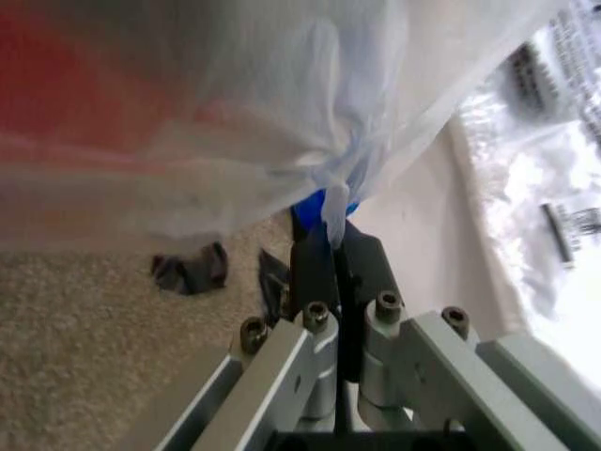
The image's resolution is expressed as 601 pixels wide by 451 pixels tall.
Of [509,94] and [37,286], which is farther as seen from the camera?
[509,94]

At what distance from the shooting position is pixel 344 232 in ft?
0.41

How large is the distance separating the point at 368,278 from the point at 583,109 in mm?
220

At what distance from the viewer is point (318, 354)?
0.282ft

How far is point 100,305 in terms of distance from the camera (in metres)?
0.20

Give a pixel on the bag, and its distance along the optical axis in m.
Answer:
[331, 203], 0.123 m

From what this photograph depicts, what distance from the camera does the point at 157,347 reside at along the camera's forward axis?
0.716 feet

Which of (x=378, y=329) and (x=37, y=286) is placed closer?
(x=378, y=329)

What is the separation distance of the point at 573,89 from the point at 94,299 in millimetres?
351

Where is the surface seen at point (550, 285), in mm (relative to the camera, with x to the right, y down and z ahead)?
(140, 24, 167)

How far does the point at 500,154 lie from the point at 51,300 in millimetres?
315

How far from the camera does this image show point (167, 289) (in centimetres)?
23.4

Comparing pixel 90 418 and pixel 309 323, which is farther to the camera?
pixel 90 418

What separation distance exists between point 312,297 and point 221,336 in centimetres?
18.8

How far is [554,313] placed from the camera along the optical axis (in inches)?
6.33

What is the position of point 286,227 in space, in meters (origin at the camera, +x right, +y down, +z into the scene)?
(-0.014, 0.000, 0.379)

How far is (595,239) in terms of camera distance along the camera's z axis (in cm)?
16.7

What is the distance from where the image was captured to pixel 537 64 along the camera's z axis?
22.7cm
